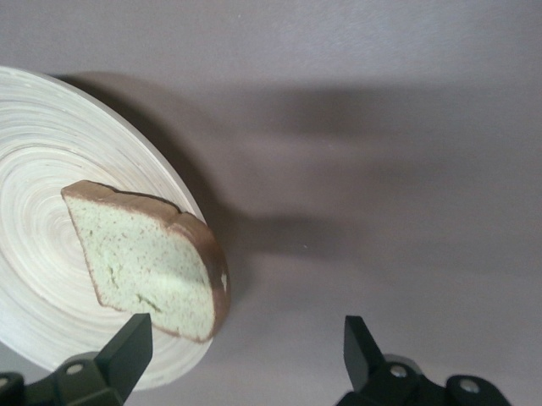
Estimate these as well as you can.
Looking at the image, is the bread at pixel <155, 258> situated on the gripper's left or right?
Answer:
That's left.
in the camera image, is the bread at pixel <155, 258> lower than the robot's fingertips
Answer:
No.
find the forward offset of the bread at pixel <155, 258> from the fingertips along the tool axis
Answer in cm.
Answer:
That'd be 6.9 centimetres.
